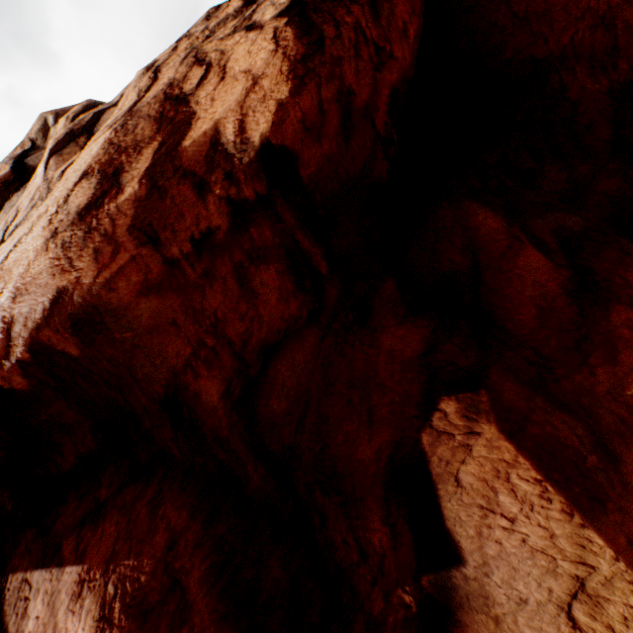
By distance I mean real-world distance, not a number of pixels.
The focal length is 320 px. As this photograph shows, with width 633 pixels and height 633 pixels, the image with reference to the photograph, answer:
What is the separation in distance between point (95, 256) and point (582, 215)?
508 cm

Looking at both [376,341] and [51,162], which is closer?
[376,341]

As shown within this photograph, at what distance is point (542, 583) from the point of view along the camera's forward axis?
6.79 ft

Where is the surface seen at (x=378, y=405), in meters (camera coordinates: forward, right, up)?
(2.75, 0.54, -0.77)

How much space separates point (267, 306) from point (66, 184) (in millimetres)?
3002

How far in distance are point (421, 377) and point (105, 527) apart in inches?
130

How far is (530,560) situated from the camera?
2100 mm

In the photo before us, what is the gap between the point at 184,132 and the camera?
3.41 m

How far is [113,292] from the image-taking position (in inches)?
117

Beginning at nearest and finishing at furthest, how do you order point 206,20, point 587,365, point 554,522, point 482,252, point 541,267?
point 554,522 → point 587,365 → point 541,267 → point 482,252 → point 206,20

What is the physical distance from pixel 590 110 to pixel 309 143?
12.4 ft

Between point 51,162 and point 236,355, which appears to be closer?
point 236,355

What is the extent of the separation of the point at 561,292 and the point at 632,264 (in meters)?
0.59

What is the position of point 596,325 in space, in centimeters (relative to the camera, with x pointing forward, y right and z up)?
(249, 220, -7)

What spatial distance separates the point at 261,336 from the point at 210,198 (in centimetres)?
142

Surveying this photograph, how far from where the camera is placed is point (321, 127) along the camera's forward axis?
10.3 ft

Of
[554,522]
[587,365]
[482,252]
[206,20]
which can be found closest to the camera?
[554,522]

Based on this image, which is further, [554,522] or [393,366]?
[393,366]

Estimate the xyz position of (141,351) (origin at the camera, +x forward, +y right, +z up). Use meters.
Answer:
(3.12, -1.72, -0.35)

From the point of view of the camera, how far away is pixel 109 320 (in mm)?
3014

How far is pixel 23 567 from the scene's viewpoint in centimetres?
305

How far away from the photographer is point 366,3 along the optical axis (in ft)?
11.0

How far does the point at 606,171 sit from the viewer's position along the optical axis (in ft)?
12.0
